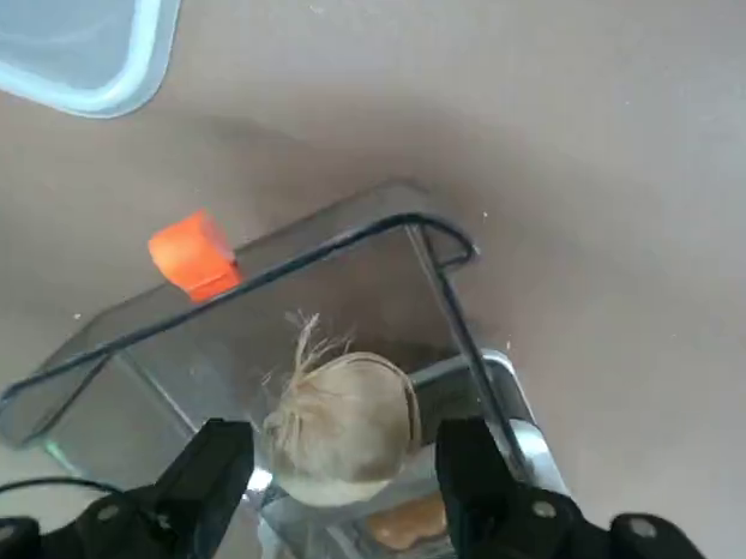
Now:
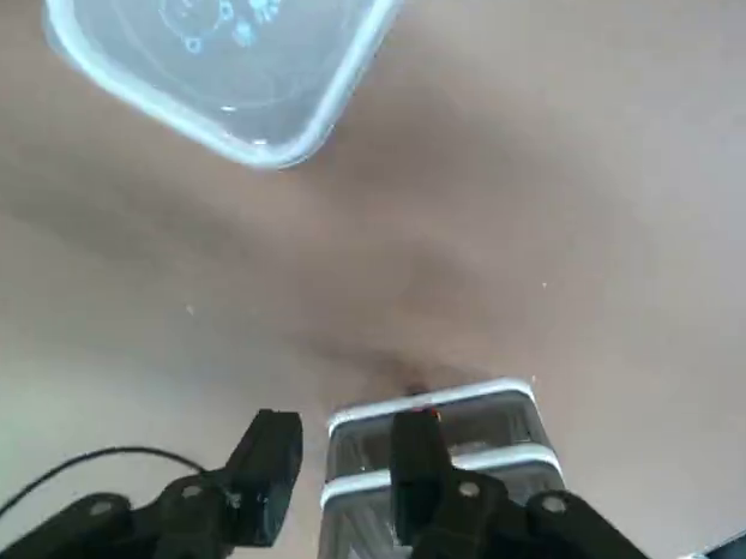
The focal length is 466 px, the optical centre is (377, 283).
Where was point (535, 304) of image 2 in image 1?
[481, 243]
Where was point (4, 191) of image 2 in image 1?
out of view
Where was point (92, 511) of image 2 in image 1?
on the gripper
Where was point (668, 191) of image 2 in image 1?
[609, 59]
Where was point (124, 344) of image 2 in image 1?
[16, 372]
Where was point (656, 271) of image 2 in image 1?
[624, 173]
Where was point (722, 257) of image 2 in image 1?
[705, 139]
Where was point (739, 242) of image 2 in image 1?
[722, 114]
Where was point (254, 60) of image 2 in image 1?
out of view
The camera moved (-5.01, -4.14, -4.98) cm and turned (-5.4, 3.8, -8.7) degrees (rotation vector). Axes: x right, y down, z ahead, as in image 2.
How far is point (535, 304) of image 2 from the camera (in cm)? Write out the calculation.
In image 1: (481, 243)
Lens distortion: small
Without the rotation = (481, 243) rotated by (5.4, -3.8, 8.7) degrees = (458, 213)
Disparity in y = 213 - 304 = -91 px
Pixels from centre = 213 - 283 = -70 px
Depth = (focal length * move down - pixels from centre * move ahead) / disparity = (466 * (-4.14) - (-70) * (-4.98)) / (-91) = (-1929.24 - 348.6) / (-91) = -2277.84 / (-91) = 25.0 cm
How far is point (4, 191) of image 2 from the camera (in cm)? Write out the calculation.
In image 1: out of view, so can't triangulate
Depth by eye: about 21.5 cm
